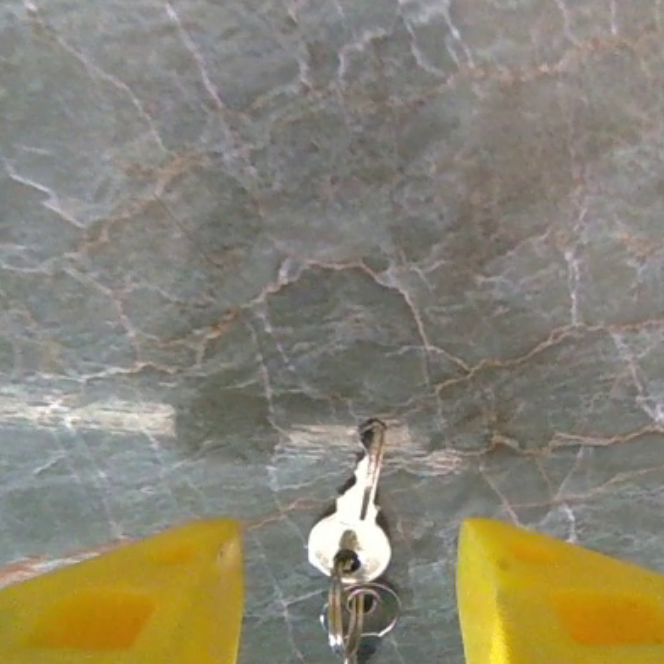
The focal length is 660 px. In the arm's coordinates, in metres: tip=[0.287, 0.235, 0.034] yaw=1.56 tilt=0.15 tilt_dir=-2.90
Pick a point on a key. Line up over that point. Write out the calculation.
Key: at (351, 541)
Going straight down, the gripper lands at: (355, 479)
Error right in the picture ≈ -0.001 m
Error up in the picture ≈ -0.012 m
Picture right, in the arm's axes = (cos(yaw), sin(yaw)) = (cos(1.56), sin(1.56)) = (0.011, 1.000)
Picture up, in the arm's axes = (-sin(yaw), cos(yaw)) = (-1.000, 0.011)
Move = error right * picture right + error up * picture up = -0.001 * (0.011, 1.000) + (-0.012) * (-1.000, 0.011) = (0.012, -0.001) m
Target = tip + move = (0.287, 0.235) + (0.012, -0.001) = (0.299, 0.234) m
Length of the move = sqrt(0.012^2 + (-0.001)^2) = 0.012 m
Lined up before the move (within 0.02 m)? 0.012 < 0.02, so yes
